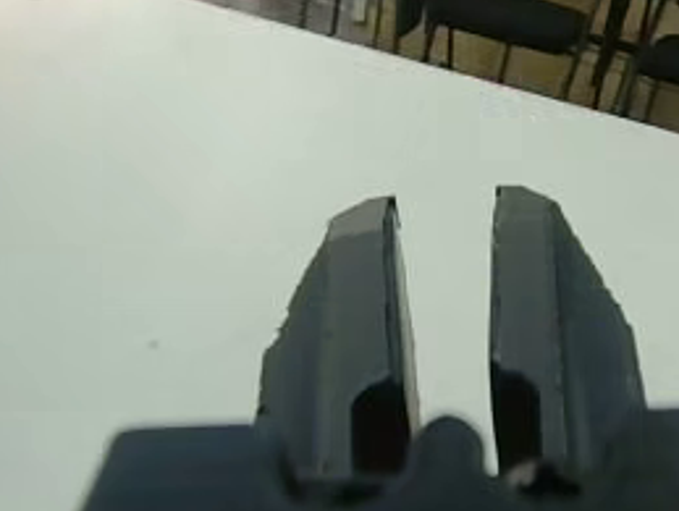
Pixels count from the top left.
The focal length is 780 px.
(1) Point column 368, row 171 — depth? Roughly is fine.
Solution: 0.46 m
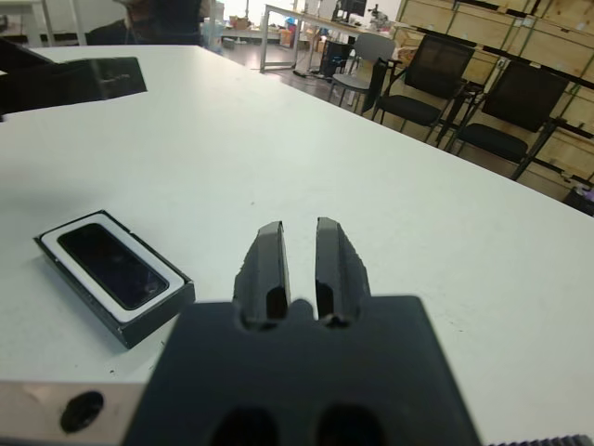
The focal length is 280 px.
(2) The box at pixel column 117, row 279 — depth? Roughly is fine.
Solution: 0.18 m
